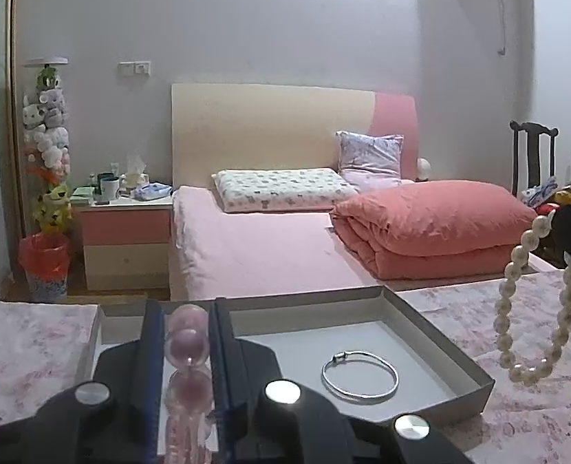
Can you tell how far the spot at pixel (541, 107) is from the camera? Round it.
9ft
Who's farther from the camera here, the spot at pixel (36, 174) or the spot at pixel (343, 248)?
the spot at pixel (36, 174)
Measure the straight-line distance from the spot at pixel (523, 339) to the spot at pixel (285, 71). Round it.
7ft
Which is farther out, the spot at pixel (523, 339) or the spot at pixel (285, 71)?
the spot at pixel (285, 71)
